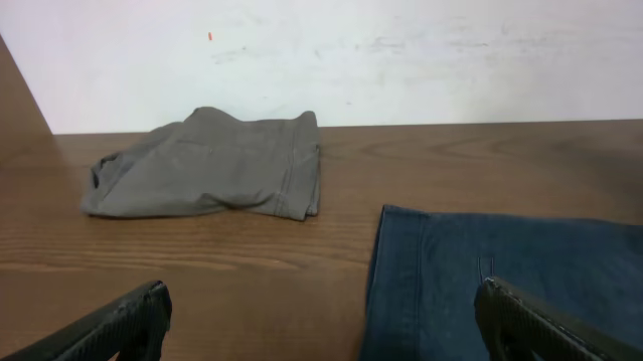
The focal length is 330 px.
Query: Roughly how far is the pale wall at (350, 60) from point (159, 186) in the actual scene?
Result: 346 millimetres
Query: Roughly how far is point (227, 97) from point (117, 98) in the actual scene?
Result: 197 millimetres
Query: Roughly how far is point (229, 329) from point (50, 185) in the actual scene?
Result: 388 millimetres
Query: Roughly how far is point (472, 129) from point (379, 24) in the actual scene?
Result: 241 millimetres
